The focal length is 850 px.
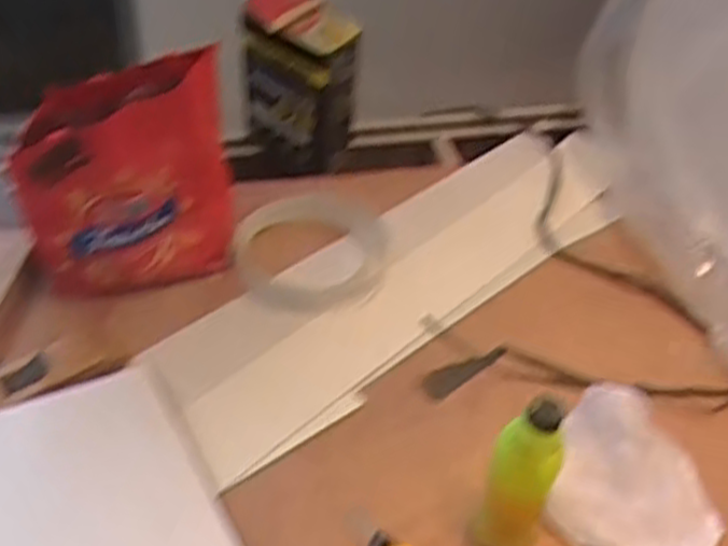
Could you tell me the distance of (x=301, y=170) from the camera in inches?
51.88

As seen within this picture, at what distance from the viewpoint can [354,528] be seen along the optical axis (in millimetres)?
859

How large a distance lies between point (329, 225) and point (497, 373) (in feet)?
1.160

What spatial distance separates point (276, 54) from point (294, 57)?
0.033 metres

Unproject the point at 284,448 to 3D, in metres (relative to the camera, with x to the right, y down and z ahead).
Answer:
(-0.088, 0.195, 0.939)

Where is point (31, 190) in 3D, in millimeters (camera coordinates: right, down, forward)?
(-374, -93, 935)

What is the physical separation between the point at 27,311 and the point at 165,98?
298 millimetres

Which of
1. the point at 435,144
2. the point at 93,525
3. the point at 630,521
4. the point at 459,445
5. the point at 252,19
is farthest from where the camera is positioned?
the point at 435,144

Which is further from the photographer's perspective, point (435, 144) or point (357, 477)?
point (435, 144)

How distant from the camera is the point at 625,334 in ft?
3.642

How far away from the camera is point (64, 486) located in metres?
0.789

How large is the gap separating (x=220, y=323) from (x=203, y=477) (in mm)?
285

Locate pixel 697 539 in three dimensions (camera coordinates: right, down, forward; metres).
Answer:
(0.324, 0.259, 0.847)

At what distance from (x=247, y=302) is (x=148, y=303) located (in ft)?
0.419

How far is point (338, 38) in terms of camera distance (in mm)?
1042

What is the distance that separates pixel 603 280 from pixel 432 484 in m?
0.376

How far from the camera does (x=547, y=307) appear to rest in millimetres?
1133

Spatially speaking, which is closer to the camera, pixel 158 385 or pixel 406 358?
pixel 158 385

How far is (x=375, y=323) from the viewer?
108.0 centimetres

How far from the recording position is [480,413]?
3.243ft

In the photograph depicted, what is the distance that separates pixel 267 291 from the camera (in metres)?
1.096

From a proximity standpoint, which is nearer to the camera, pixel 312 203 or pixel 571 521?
pixel 571 521

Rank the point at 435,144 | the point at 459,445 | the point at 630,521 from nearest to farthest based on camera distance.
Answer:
1. the point at 630,521
2. the point at 459,445
3. the point at 435,144
